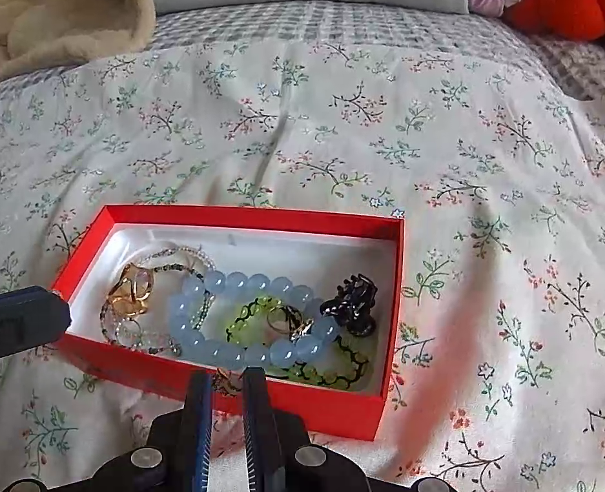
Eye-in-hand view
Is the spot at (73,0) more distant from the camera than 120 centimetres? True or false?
false
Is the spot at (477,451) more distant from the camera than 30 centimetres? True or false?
false
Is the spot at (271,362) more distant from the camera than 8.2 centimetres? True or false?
true
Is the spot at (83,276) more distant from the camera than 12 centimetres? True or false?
true
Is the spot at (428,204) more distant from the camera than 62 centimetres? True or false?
false
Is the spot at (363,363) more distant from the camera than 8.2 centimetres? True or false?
true
